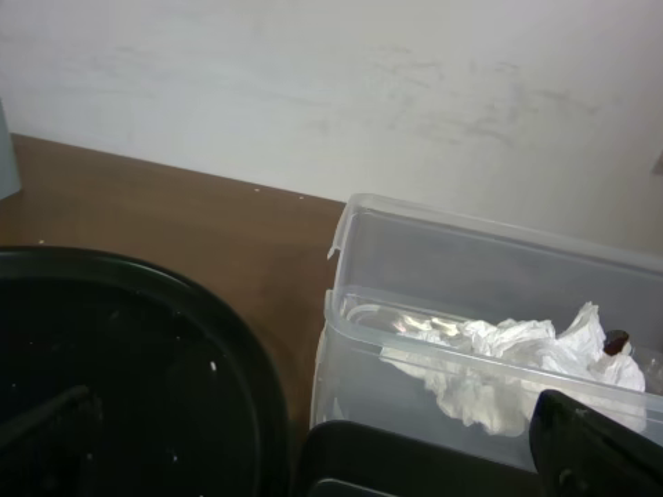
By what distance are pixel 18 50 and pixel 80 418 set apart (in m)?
0.681

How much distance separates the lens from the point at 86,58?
1.878 feet

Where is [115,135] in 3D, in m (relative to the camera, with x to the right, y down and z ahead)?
(-0.306, -0.159, 0.619)

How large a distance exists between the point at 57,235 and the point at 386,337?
0.365 m

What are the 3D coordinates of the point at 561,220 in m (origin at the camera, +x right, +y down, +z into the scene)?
(0.310, -0.038, 0.615)

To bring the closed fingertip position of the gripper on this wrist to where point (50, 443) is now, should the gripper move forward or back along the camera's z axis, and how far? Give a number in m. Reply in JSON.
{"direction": "back", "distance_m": 0.019}

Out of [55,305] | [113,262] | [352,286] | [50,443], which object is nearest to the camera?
[50,443]

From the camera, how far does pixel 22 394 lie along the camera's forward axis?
270 mm

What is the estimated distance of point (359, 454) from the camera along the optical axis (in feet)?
0.833

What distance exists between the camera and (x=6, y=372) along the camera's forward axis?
282 mm

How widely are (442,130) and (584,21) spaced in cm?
18.7

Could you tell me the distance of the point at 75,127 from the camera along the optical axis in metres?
0.618

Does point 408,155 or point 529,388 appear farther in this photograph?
point 408,155

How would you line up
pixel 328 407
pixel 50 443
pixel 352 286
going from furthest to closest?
pixel 352 286 → pixel 328 407 → pixel 50 443

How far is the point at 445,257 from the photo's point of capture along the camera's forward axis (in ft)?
1.308

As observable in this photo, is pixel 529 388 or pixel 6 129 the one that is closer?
pixel 529 388

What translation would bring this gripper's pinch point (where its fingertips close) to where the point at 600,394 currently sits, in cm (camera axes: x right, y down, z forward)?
(13.6, 3.7, 12.9)

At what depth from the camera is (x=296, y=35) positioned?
0.538m

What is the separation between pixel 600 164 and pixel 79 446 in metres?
0.641

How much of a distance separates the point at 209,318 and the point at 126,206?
0.233m

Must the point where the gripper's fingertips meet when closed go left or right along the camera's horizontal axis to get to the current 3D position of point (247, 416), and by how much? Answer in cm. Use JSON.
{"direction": "left", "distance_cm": 5.0}

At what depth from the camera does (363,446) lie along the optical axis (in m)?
0.251

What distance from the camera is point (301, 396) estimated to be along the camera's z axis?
31.5 cm

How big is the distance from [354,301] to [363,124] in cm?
26.6

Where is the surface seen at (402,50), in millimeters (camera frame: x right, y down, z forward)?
(84, -236, 535)

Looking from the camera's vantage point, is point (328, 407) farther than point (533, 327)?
No

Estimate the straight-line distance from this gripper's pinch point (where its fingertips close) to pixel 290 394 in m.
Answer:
0.233
